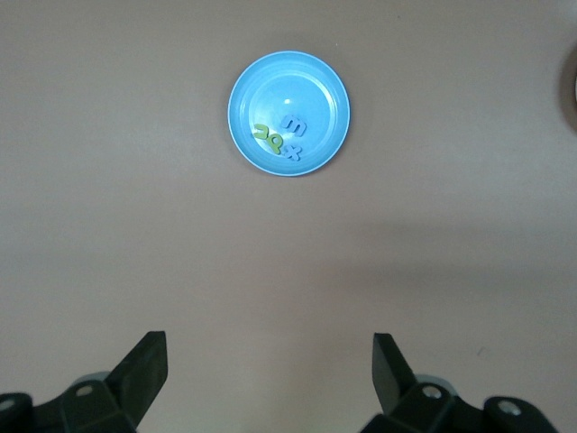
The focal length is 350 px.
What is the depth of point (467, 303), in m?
0.624
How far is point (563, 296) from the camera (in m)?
0.620
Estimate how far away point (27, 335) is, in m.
0.647
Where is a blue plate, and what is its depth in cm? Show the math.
Pixel: (288, 112)
Edge pixels: (288, 50), (288, 176)
Size in pixels = 176 - 50 = 126 px
Physical size: about 20.0 cm
Depth = focal length * physical size / size in pixels = 350 * 20.0 / 126 = 55.6 cm
